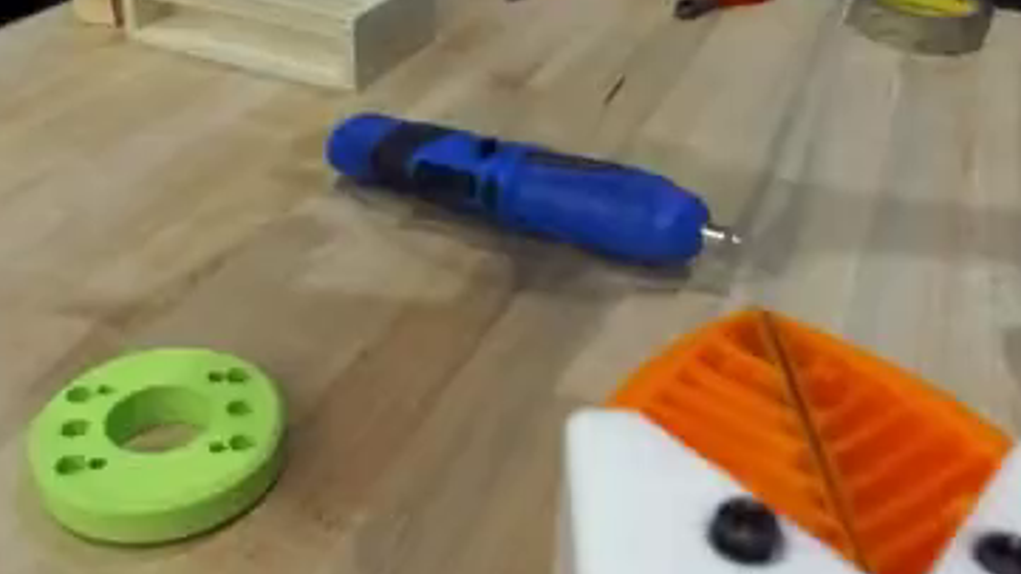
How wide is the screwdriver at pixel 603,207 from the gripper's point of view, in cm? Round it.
4
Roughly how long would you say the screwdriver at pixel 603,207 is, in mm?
221
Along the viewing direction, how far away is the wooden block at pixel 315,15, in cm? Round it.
67
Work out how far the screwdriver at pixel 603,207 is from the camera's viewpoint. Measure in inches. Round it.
19
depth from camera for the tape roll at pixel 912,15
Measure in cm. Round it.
79
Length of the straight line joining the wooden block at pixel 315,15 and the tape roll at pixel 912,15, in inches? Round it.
18
